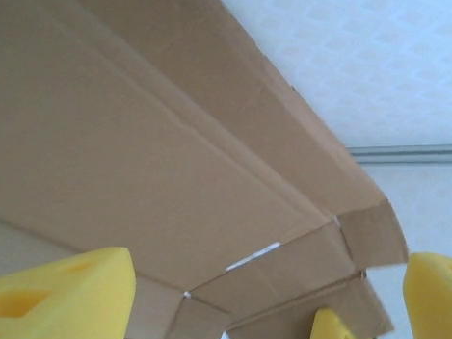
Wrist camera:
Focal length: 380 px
Along the gripper's pointing direction, the box seen at (129, 121) lies ahead of the fingertips by 0.100 m.
Relative to the end effector, the box seen at (129, 121) falls on the left.
